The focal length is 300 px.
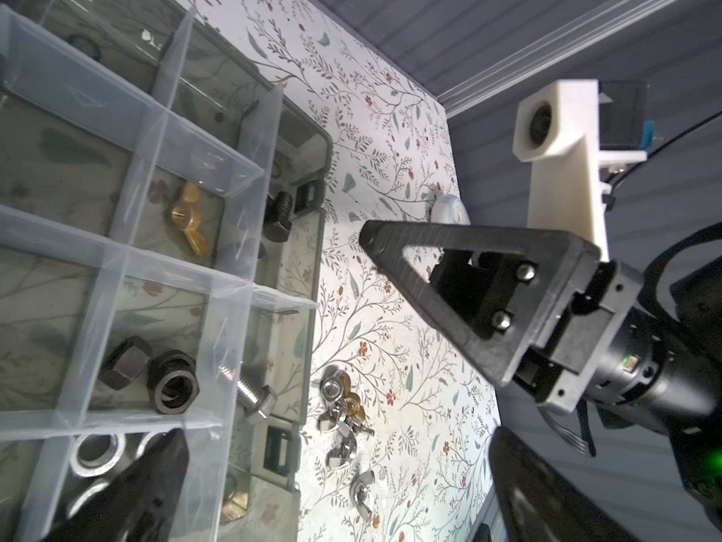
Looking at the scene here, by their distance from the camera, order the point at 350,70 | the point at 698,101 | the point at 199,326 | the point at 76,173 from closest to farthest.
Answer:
1. the point at 76,173
2. the point at 199,326
3. the point at 350,70
4. the point at 698,101

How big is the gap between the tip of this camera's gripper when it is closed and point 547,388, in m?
0.095

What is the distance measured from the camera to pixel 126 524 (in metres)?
0.064

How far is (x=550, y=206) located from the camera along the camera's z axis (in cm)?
17.1

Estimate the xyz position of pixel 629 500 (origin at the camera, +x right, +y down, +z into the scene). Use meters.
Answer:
(0.478, 0.384, 0.585)

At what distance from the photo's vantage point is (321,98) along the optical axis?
0.350 m

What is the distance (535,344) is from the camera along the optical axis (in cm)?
12.9

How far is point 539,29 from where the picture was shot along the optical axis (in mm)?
558

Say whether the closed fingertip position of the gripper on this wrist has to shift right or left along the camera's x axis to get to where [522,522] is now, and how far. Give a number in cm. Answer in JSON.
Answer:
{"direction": "right", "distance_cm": 5.1}

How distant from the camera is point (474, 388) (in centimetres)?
58.1

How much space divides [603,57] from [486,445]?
26.59 inches

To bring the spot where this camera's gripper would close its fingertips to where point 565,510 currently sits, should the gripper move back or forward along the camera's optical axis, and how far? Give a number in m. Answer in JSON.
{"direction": "back", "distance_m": 0.025}

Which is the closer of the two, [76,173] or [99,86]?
[99,86]

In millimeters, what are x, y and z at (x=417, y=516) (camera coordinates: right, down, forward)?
(68, 283, 382)

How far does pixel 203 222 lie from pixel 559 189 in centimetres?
22.5

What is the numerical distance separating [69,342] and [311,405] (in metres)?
0.185

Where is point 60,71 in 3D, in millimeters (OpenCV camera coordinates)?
(-142, -88, 133)

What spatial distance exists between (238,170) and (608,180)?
0.712 feet

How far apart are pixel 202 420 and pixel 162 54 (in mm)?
225

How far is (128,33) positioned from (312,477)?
34.5cm

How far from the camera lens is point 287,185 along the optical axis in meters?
0.289

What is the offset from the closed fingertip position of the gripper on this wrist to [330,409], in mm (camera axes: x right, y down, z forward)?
(-21, 71, 191)

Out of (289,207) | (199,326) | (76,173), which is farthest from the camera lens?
(289,207)

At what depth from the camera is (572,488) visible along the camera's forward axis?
0.073m

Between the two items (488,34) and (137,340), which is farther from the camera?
(488,34)

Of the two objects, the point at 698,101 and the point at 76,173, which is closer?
the point at 76,173

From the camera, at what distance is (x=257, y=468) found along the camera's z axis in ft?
0.706
